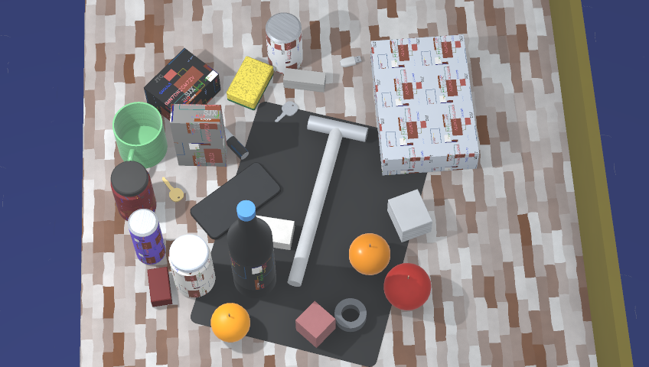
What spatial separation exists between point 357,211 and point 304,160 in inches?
5.54

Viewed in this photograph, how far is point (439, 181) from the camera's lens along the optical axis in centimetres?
290.1

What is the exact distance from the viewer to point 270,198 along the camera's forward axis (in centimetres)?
288.1

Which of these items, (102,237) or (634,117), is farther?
(634,117)

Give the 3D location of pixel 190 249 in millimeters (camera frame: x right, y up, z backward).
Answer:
(-228, -113, -2708)

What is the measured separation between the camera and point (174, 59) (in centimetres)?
294.3

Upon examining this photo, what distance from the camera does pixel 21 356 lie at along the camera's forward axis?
3.733m

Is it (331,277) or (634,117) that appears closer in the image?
(331,277)

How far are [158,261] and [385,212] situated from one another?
0.419 m

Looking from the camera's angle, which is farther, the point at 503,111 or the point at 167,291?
the point at 503,111

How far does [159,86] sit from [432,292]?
0.628 m

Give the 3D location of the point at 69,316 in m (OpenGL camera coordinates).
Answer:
(-0.608, -0.318, -3.774)

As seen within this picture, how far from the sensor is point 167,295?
2781mm

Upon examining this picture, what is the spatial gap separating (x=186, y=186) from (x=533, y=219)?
2.078ft

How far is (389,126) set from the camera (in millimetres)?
2877

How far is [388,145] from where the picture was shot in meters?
2.860

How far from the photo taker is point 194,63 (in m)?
2.938
